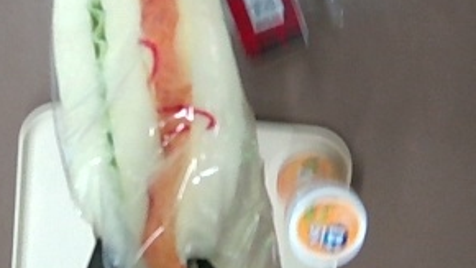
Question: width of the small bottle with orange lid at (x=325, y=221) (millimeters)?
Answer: roughly 51 mm

